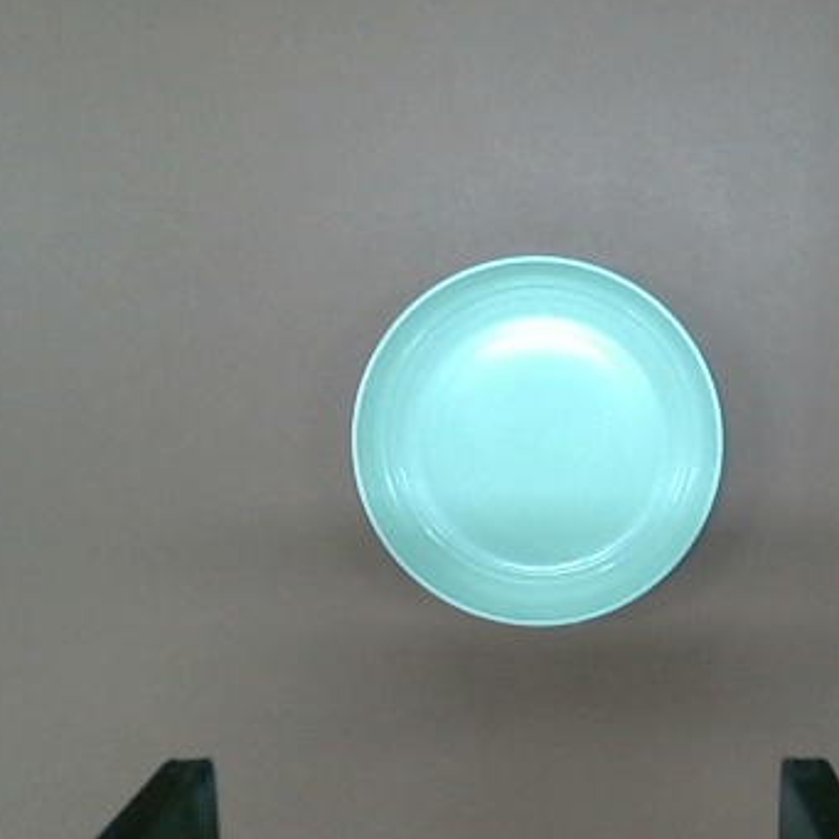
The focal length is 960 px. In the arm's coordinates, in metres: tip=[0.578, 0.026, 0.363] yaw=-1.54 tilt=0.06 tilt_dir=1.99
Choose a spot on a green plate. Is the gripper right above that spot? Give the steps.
Green plate: at (535, 421)
Going straight down, the gripper lands at: (578, 458)
Error right in the picture ≈ -0.023 m
Error up in the picture ≈ 0.021 m
Picture right, in the arm's axes = (cos(yaw), sin(yaw)) = (cos(-1.54), sin(-1.54)) = (0.031, -1.000)
Picture up, in the arm's axes = (-sin(yaw), cos(yaw)) = (1.000, 0.031)
Move = error right · picture right + error up · picture up = -0.023 · (0.031, -1.000) + 0.021 · (1.000, 0.031) = (0.020, 0.024) m
Target = tip + move = (0.578, 0.026) + (0.020, 0.024) = (0.598, 0.050) m
Length of the move = √(0.020² + 0.024²) = 0.031 m
Lined up (within 0.02 m)? 0.031 ≥ 0.02, so no
